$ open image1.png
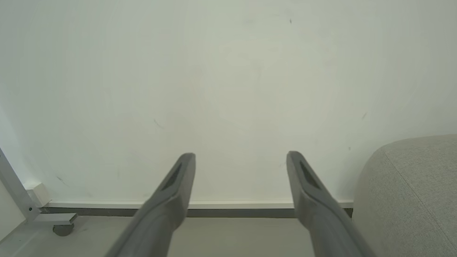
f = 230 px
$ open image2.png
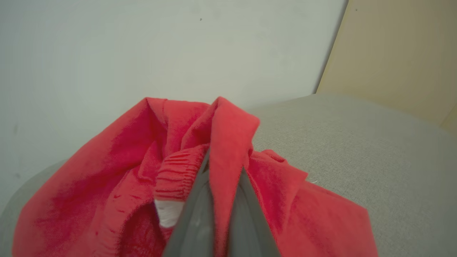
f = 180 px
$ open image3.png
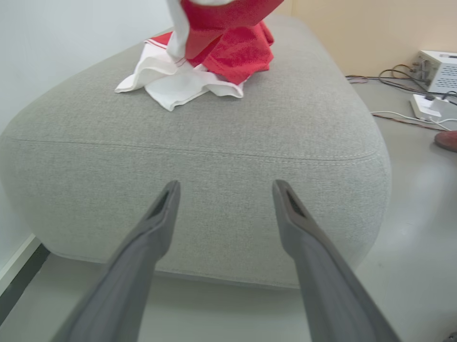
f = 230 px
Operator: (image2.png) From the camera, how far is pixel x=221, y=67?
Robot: Pixel x=221, y=67 sits about 19 inches away.
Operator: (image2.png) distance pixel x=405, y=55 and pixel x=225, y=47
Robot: Estimated: 23 inches.
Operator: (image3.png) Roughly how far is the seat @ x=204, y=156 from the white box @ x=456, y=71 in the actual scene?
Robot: My estimate is 56 inches.
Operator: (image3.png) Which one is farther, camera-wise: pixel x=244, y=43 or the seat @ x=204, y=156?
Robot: I think pixel x=244, y=43.
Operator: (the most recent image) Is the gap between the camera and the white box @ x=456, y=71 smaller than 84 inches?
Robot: Yes.
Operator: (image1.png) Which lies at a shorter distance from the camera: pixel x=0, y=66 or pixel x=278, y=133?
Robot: Pixel x=278, y=133 is nearer the lens.
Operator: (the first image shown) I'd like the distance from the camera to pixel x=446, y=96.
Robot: About 19 inches from the camera.
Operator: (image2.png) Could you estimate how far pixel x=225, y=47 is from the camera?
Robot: I'd say 18 inches.
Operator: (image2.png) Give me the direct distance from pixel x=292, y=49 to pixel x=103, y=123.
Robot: ~25 inches
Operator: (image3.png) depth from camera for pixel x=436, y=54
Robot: 45 inches from the camera.
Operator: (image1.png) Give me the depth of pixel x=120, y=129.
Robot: The camera is 29 inches from pixel x=120, y=129.
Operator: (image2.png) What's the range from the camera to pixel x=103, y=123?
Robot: 14 inches from the camera.
